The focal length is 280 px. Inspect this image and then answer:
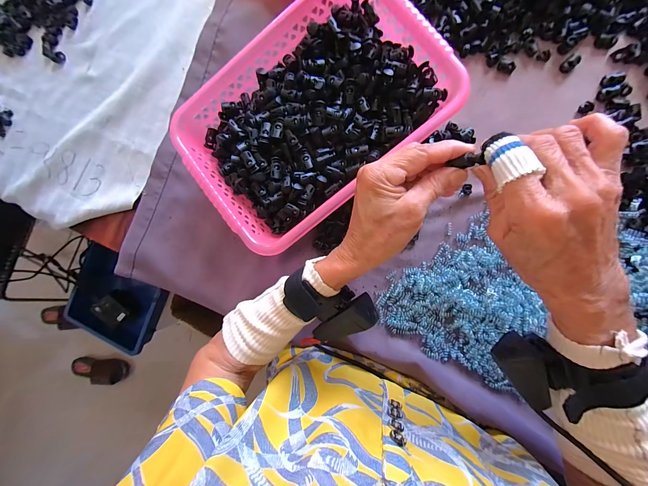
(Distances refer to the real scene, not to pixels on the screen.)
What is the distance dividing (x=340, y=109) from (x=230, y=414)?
0.350 meters

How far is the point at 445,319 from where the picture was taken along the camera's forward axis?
0.358m

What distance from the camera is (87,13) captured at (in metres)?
0.448

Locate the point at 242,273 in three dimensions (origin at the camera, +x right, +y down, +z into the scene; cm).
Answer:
(-11.9, 4.5, 40.0)

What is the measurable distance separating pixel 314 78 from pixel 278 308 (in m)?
0.273

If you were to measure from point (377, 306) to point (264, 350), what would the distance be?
0.162 metres

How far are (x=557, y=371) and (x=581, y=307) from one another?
0.076 meters

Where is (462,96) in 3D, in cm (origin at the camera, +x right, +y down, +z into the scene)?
(14.8, -15.6, 29.4)

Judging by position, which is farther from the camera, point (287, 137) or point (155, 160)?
point (155, 160)

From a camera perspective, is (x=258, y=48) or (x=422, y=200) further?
(x=258, y=48)

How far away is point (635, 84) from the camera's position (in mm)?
333

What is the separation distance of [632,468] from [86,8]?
87.2cm

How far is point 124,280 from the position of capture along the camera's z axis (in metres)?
0.781

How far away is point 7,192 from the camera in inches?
18.47

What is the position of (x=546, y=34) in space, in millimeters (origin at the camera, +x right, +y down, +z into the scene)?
(275, -258, 341)

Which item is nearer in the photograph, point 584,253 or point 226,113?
point 584,253

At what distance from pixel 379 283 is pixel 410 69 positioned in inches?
10.31

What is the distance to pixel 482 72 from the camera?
0.359m

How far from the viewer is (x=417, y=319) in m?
0.364

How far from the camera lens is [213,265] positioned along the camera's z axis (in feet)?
1.356

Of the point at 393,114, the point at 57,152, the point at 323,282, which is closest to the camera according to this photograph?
the point at 323,282

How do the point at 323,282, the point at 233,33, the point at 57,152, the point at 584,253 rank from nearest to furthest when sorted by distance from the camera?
the point at 584,253 → the point at 323,282 → the point at 233,33 → the point at 57,152

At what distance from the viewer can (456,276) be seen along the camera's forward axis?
35.2 centimetres
